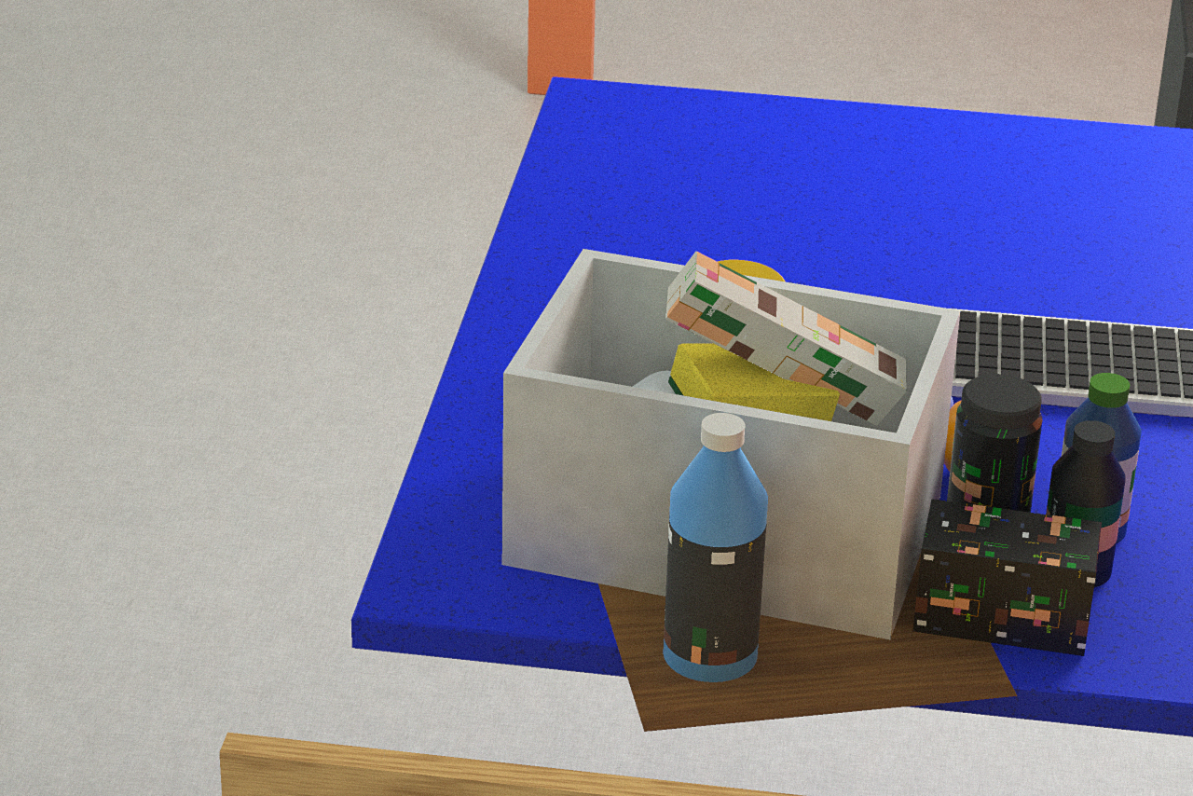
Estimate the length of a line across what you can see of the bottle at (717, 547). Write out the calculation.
Actual span ≈ 6.7 cm
Opposite edges: (668, 545), (764, 550)
Span in pixels = √((764 - 668)² + (550 - 545)²) = 96 px
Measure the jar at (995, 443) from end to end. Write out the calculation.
Actual span ≈ 10.0 cm
Opposite edges: (988, 507), (1004, 374)
Span in pixels = √((1004 - 988)² + (507 - 374)²) = 134 px
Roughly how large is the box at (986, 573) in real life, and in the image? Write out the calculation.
Actual span ≈ 12.5 cm
Opposite edges: (920, 564), (1093, 589)
Span in pixels = √((1093 - 920)² + (589 - 564)²) = 175 px
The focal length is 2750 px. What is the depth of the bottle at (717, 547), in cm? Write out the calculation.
Distance = focal length × actual span / span in pixels = 2750 × 6.7 / 96 = 191.9 cm
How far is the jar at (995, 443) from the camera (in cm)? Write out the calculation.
Distance = focal length × actual span / span in pixels = 2750 × 10.0 / 134 = 205.2 cm
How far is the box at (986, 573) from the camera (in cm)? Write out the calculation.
Distance = focal length × actual span / span in pixels = 2750 × 12.5 / 175 = 196.4 cm
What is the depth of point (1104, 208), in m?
2.62
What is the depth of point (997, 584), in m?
1.99
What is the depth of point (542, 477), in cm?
203.8
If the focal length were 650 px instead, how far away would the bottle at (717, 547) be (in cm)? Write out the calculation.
Distance = focal length × actual span / span in pixels = 650 × 6.7 / 96 = 45.4 cm
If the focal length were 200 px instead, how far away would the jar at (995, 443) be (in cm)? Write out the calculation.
Distance = focal length × actual span / span in pixels = 200 × 10.0 / 134 = 14.9 cm
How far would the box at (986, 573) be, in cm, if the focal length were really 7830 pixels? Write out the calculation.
Distance = focal length × actual span / span in pixels = 7830 × 12.5 / 175 = 559.3 cm
